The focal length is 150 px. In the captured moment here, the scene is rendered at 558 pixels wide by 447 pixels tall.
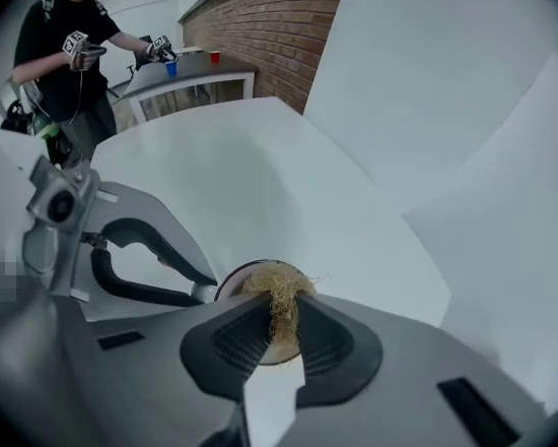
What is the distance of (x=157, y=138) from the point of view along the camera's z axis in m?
0.275

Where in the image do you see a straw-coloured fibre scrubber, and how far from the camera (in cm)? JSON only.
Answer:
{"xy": [279, 299], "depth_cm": 10.3}

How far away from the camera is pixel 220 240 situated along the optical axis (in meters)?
0.221

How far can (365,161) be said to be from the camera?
0.324 meters

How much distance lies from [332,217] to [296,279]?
20.0 cm

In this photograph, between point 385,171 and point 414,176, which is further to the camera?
point 385,171

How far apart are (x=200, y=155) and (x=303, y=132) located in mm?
274

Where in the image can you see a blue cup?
[170,68]

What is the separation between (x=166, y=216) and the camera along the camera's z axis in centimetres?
11.1

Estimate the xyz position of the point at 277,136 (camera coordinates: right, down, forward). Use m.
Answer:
(-0.005, -0.216, 0.346)

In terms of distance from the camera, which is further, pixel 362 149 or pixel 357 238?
pixel 362 149

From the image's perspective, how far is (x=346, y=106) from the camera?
0.945 ft

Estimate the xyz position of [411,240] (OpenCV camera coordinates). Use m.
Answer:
(0.314, 0.044, 0.293)

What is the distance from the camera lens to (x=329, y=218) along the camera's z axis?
276 millimetres

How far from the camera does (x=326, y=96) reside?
0.315 meters

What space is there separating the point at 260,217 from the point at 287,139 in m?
0.228

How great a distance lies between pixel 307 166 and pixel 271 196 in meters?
0.122

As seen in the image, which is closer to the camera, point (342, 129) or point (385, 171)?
point (385, 171)

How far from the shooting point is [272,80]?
66.4 centimetres
